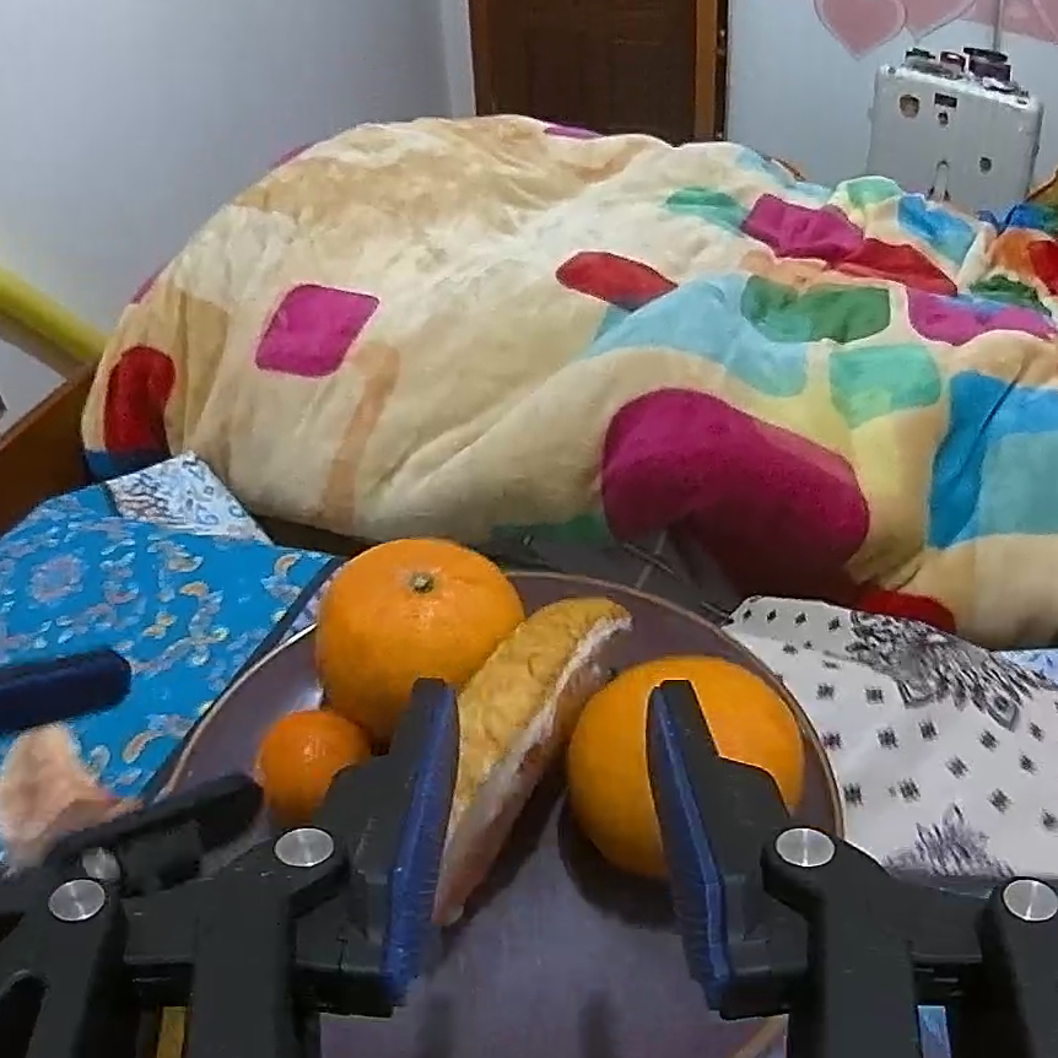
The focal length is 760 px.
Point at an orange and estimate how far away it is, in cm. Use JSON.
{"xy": [420, 608], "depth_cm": 21.2}
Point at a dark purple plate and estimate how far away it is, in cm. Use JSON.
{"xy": [556, 1024], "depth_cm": 16.0}
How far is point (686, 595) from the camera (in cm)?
43.9
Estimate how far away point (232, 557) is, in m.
0.318
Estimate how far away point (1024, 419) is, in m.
0.430
